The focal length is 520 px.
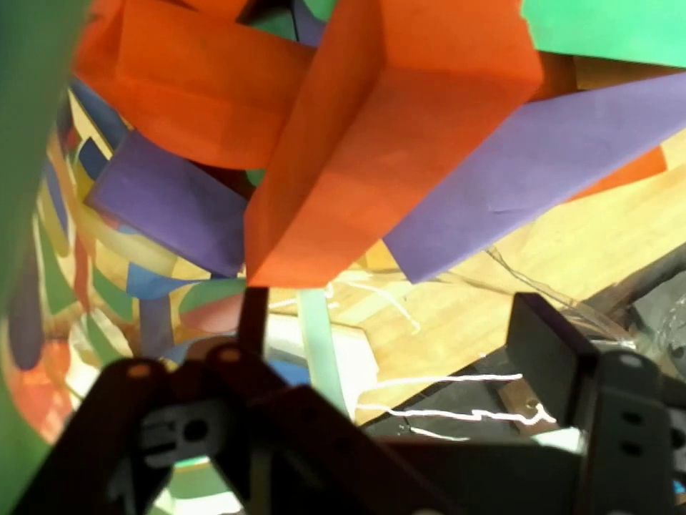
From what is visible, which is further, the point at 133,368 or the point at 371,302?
the point at 371,302

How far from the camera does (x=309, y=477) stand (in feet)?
0.267

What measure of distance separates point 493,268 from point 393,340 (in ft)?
0.401

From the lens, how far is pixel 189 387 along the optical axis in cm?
11.1

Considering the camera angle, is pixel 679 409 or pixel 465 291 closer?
pixel 679 409

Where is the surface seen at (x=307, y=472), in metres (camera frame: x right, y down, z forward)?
(-0.006, 0.033, 0.082)

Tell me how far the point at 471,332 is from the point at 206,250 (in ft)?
1.343

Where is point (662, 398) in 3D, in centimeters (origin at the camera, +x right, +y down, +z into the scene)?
(6.8, 3.0, 11.9)

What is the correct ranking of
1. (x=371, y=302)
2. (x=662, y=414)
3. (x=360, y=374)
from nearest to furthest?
(x=662, y=414) < (x=371, y=302) < (x=360, y=374)

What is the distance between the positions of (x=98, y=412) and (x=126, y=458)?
1.2cm

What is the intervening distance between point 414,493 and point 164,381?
0.190ft

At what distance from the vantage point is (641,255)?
57.3cm

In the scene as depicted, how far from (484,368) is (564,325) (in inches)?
20.54

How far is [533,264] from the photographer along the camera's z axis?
0.532 m

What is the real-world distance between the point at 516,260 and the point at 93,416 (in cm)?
47.7

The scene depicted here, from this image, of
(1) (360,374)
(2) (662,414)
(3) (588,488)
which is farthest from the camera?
(1) (360,374)

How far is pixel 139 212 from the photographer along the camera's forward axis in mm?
220

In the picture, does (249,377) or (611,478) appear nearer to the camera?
(611,478)

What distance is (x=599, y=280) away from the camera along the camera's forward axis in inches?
22.93

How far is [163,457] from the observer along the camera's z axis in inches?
4.30

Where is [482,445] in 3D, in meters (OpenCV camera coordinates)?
(0.025, 0.034, 0.098)

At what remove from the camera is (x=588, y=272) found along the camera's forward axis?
22.35 inches

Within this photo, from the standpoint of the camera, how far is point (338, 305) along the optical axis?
0.484 m
